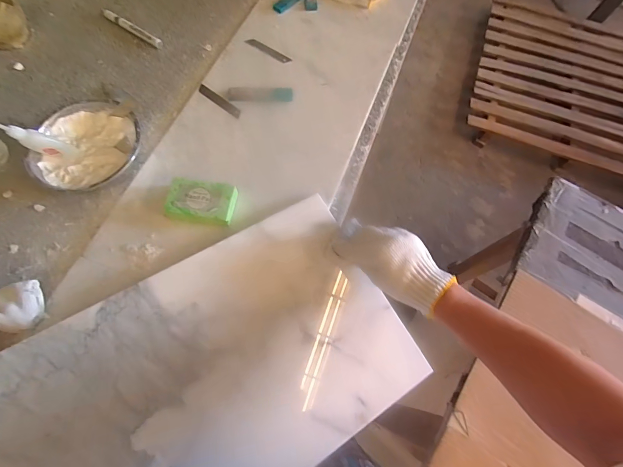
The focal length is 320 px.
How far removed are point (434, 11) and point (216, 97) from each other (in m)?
1.811

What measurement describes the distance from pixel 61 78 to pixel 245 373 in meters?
0.610

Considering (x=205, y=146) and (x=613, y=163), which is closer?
(x=205, y=146)

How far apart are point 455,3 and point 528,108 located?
0.806m

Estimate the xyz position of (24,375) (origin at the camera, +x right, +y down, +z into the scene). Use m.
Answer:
(-0.325, 0.161, 0.360)

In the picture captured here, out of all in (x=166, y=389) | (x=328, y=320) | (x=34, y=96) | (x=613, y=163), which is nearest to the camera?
(x=166, y=389)

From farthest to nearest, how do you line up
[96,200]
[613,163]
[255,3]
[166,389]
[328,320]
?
1. [613,163]
2. [255,3]
3. [96,200]
4. [328,320]
5. [166,389]

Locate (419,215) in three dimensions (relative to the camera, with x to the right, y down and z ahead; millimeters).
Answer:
(482, -79, 1415)

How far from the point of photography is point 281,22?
636 millimetres

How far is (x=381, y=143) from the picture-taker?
1.507 m

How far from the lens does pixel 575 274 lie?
61.9 centimetres

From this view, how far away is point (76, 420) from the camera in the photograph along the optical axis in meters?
0.354

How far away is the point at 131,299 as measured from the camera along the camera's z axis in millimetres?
405

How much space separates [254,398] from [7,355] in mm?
286

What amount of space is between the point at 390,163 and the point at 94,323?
133.5cm

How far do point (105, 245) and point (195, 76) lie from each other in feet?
1.119

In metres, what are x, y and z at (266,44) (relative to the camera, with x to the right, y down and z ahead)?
(-0.088, -0.365, 0.613)

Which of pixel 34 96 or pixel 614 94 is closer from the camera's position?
pixel 34 96

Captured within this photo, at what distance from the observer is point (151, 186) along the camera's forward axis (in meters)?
0.494

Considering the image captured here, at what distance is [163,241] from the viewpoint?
1.526 ft

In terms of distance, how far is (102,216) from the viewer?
0.480 m

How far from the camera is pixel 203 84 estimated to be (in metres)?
0.573

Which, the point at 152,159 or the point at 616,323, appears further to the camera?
the point at 616,323
